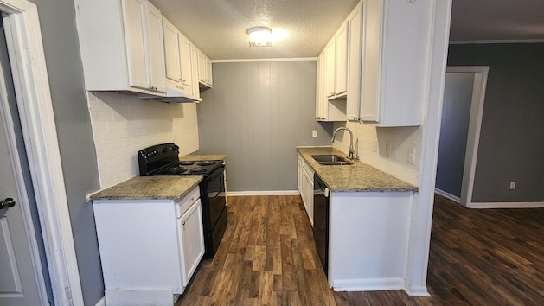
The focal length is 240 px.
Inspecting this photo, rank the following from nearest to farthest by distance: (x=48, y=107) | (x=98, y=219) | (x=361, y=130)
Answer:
(x=48, y=107)
(x=98, y=219)
(x=361, y=130)

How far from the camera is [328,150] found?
3836 millimetres

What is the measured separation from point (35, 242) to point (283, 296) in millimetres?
1728

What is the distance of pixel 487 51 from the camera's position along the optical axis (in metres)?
3.35

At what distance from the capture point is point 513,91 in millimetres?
3400

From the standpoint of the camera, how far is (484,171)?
3.57 meters

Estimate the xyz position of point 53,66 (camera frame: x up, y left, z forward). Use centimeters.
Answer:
(53, 133, 143)

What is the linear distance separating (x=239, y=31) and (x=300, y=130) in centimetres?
200

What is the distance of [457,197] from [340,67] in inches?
123

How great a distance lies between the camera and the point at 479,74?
343cm

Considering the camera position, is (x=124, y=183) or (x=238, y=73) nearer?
(x=124, y=183)

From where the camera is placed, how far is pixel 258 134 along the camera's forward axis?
4.18 meters

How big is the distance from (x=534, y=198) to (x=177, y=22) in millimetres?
5490

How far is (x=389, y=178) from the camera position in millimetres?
2058

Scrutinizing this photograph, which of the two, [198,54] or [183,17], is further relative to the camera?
[198,54]

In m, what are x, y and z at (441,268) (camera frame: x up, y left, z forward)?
(-1.07, -1.57, 2.18)

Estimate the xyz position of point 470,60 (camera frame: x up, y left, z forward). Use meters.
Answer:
(1.33, -2.84, 3.38)

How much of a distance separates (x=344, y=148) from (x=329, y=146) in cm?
72

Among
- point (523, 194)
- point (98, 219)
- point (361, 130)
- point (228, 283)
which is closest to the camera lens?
point (98, 219)

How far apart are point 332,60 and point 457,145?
2.76m

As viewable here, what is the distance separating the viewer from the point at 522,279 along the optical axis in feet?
6.64

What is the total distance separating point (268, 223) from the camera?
3.20m

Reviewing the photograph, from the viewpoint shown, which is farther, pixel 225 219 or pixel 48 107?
pixel 225 219
